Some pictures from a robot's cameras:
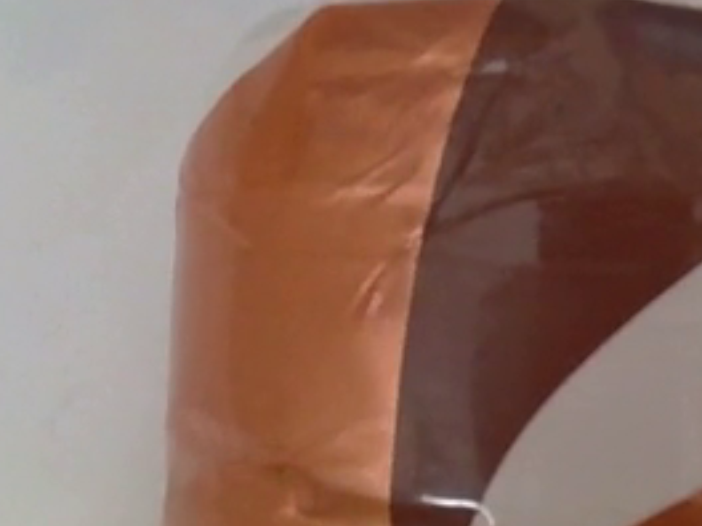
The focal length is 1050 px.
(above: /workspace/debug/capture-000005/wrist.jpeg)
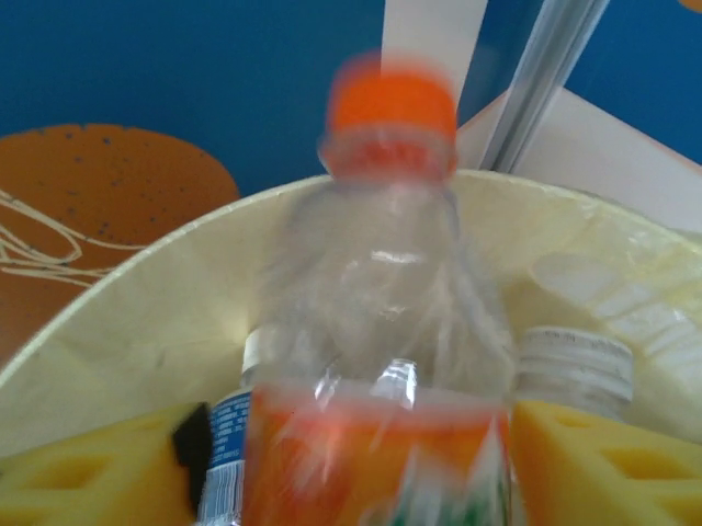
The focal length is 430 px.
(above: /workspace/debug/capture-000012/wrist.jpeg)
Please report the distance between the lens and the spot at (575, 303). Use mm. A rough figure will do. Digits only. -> 163
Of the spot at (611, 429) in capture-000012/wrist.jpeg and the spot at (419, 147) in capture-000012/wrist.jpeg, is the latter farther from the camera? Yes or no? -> yes
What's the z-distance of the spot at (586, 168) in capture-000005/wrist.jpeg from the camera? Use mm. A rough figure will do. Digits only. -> 63
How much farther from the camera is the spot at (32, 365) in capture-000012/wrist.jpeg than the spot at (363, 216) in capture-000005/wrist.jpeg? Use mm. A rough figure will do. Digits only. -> 48
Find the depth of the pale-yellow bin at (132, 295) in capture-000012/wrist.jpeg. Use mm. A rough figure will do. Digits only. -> 133
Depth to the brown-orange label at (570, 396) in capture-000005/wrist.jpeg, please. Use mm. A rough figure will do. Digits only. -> 60
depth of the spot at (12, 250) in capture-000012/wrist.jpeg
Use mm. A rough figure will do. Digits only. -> 152
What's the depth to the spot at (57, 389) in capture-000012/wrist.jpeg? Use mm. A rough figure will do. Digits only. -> 123
